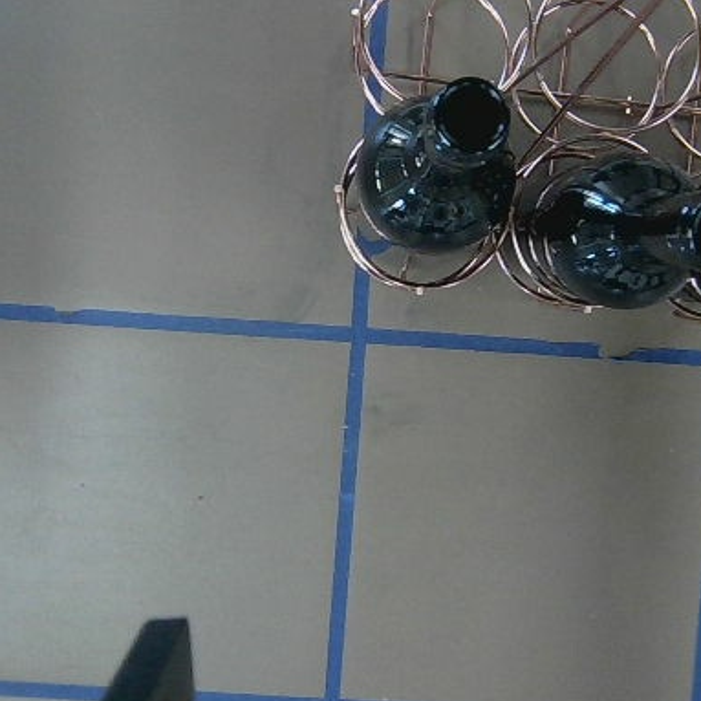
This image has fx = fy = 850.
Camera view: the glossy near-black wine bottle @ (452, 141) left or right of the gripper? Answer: Right
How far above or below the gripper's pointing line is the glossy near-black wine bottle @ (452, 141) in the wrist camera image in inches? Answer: Up 4.2 inches
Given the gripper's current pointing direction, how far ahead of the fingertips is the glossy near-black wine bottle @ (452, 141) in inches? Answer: 5.1 inches
